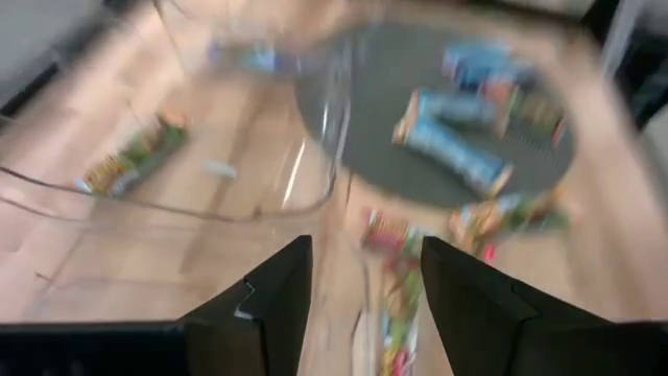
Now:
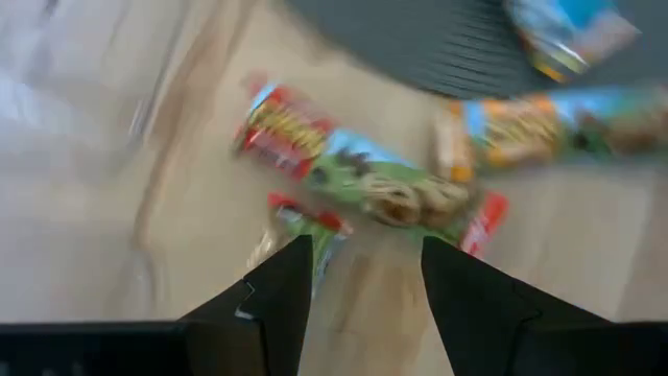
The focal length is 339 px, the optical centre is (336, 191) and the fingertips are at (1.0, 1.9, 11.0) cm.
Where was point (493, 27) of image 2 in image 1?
[456, 181]
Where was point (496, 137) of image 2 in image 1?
[477, 223]
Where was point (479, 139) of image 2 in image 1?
[471, 225]
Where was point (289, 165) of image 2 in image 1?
[393, 245]
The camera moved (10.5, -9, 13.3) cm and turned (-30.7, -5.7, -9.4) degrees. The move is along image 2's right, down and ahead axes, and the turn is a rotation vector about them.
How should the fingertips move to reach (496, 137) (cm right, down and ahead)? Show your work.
In image 1: (477, 223)
Lens distortion: small
With the camera's turn undone = (477, 223) rotated by (30.7, 5.7, 9.4) degrees = (541, 59)
Shift in y = 59 − 137 = -78 px
Pixels from centre = 59 − 191 = -132 px
Depth = (focal length × move down − pixels from centre × move ahead) / shift = (339 × (-9) − (-132) × 13.3) / (-78) = (-3051 − (-1755.6)) / (-78) = -1295.4 / (-78) = 16.6 cm
Right of the camera = (x − centre x) × depth / focal length = (496 − 336) × 16.6 / 339 = 7.8 cm
Down from the camera = (y − centre y) × depth / focal length = (137 − 191) × 16.6 / 339 = -2.6 cm
Offset = (right, down, depth) − fingertips = (7.8, -2.6, 16.6) − (1.0, 1.9, 11.0) = (6.8, -4.5, 5.6) cm
If I closed now, would that point be between the fingertips? no
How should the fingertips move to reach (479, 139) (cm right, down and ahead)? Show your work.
In image 1: (471, 225)
Lens distortion: small
With the camera's turn undone = (471, 225) rotated by (30.7, 5.7, 9.4) degrees = (533, 60)
Shift in y = 60 − 139 = -79 px
Pixels from centre = 60 − 191 = -131 px
Depth = (focal length × move down − pixels from centre × move ahead) / shift = (339 × (-9) − (-131) × 13.3) / (-79) = (-3051 − (-1742.3)) / (-79) = -1308.7 / (-79) = 16.6 cm
Right of the camera = (x − centre x) × depth / focal length = (479 − 336) × 16.6 / 339 = 7.0 cm
Down from the camera = (y − centre y) × depth / focal length = (139 − 191) × 16.6 / 339 = -2.5 cm
Offset = (right, down, depth) − fingertips = (7.0, -2.5, 16.6) − (1.0, 1.9, 11.0) = (6.0, -4.4, 5.6) cm
If I closed now, would that point be between the fingertips? no
